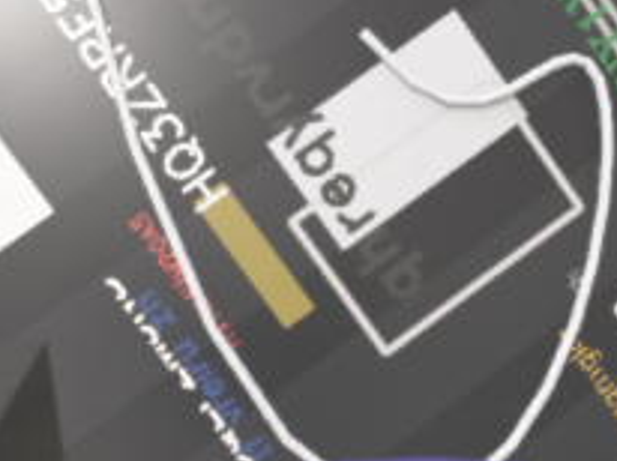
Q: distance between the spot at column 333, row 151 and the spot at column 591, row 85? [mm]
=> approx. 82 mm
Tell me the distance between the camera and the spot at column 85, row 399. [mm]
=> approx. 219 mm
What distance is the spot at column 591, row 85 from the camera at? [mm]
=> approx. 238 mm
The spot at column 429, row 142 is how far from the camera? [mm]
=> approx. 232 mm
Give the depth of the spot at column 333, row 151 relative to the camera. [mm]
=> approx. 229 mm
